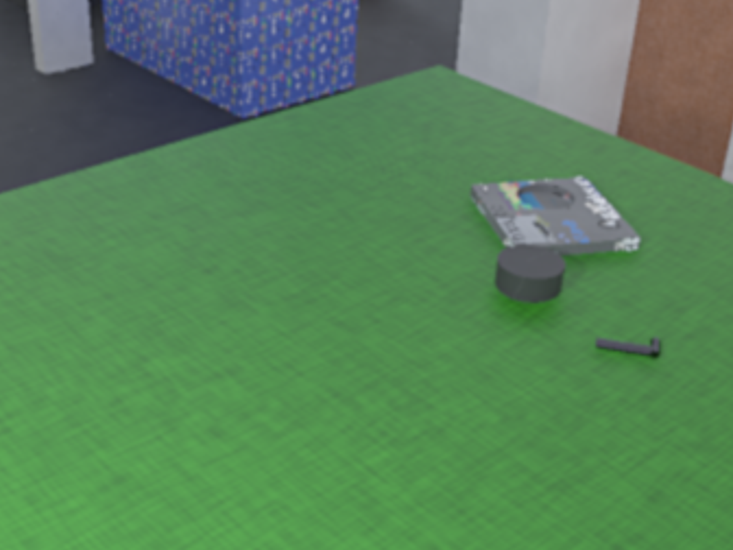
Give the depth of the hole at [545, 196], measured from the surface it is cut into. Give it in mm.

8

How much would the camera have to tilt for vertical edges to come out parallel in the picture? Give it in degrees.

30

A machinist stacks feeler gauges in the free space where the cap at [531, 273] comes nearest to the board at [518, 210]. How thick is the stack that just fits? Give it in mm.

13

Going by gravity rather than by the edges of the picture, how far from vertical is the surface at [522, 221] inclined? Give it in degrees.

89

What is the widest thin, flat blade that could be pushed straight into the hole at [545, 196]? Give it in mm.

45

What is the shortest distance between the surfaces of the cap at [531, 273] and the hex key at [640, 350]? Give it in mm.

54

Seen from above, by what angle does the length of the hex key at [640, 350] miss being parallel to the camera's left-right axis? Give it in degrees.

13

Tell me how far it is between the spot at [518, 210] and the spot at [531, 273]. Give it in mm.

110

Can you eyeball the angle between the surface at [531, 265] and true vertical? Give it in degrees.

89

